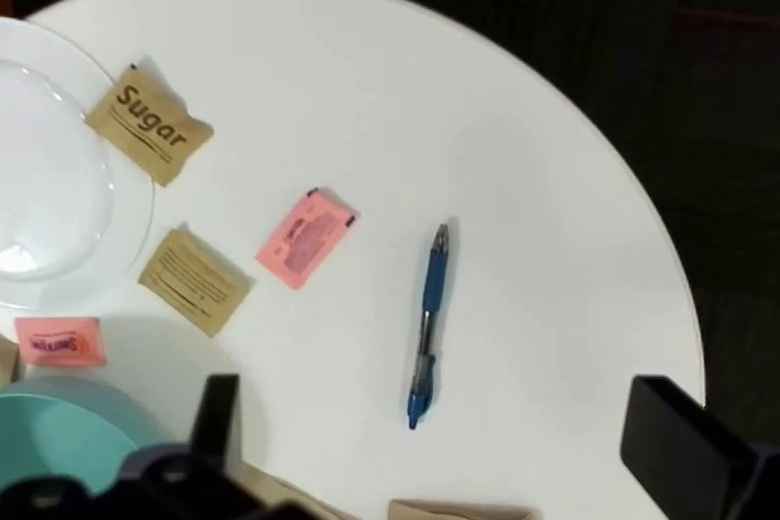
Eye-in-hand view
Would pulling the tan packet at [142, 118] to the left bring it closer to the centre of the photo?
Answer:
no
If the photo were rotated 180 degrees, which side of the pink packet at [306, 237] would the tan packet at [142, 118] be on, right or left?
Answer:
right
